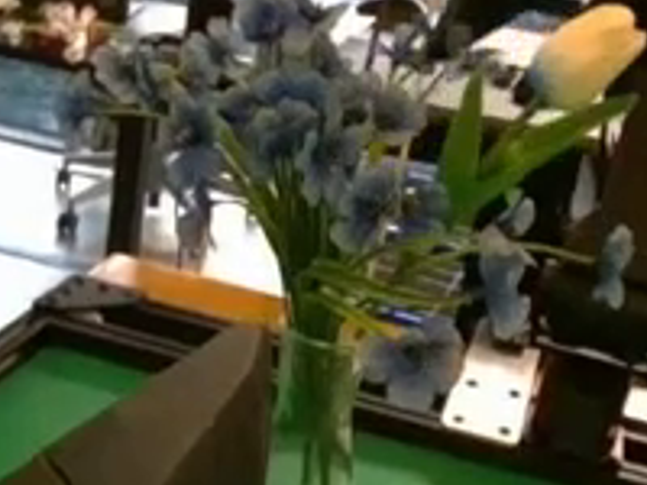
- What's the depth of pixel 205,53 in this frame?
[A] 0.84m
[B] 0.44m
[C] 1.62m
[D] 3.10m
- B
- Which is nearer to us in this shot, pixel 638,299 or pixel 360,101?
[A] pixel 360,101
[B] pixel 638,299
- A
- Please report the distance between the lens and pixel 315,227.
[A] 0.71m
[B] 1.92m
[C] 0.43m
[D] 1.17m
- C
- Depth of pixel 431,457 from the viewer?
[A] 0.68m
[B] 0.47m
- A
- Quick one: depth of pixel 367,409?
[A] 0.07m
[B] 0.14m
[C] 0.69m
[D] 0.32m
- C
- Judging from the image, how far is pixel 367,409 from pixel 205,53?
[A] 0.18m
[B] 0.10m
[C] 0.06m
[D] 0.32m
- D
